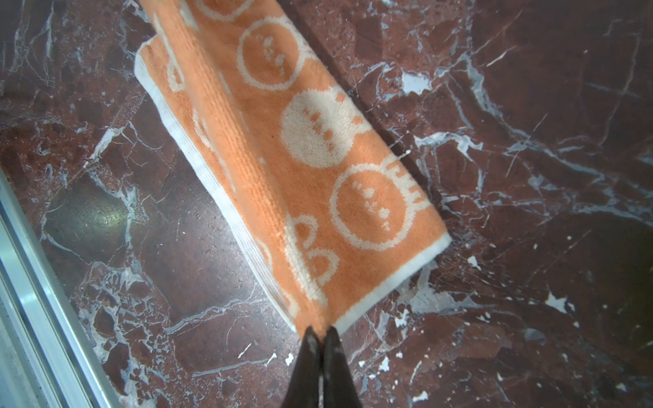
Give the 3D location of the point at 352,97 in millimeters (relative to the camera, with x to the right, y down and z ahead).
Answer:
(25, -75, 169)

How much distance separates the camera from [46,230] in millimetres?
222

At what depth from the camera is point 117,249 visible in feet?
0.670

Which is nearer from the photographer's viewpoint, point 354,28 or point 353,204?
point 353,204

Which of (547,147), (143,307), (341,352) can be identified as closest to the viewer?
(341,352)

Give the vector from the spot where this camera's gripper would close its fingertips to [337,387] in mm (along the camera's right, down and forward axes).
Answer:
(7, -3, -30)

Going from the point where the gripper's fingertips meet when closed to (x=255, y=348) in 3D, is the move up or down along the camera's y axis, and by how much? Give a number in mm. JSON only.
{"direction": "down", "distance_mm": 51}

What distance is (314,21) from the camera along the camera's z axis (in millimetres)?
178

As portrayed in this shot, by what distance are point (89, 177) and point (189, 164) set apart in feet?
0.352

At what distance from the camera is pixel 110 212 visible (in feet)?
0.682

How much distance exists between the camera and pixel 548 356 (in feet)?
0.457

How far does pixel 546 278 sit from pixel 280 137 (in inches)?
7.29

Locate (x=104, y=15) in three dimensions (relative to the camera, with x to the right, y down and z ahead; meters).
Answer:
(-0.203, -0.170, 0.219)

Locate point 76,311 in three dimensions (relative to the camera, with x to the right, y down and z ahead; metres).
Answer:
(-0.222, 0.091, 0.210)

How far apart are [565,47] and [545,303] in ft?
0.493

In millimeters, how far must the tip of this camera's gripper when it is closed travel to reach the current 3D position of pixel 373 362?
91

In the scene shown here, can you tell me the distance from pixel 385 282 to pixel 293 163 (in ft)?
0.297

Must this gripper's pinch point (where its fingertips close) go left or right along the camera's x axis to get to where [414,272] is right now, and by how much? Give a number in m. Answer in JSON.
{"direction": "right", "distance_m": 0.060}

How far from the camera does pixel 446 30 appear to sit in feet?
0.521

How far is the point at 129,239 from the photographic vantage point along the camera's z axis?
20.2 centimetres

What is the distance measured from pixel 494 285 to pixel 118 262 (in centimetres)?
29.4

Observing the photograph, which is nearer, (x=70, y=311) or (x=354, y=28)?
(x=354, y=28)

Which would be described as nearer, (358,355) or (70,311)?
(358,355)

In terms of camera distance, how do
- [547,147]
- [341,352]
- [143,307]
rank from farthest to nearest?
[143,307], [547,147], [341,352]

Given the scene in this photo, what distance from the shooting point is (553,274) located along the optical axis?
14.1cm

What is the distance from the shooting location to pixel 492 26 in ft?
0.503

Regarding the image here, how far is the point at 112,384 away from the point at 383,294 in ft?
0.803
